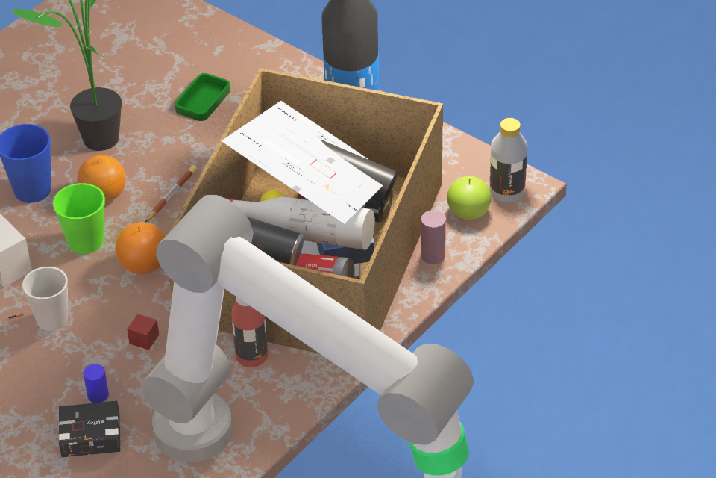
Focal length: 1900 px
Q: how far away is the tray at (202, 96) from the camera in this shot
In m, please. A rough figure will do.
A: ~3.2 m.
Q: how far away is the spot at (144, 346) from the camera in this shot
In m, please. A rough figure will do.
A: ~2.8 m.
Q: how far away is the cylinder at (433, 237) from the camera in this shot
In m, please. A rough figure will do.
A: ~2.9 m.
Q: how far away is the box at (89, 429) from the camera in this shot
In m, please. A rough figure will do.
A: ~2.7 m.
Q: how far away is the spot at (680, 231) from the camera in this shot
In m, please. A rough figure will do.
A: ~4.2 m.
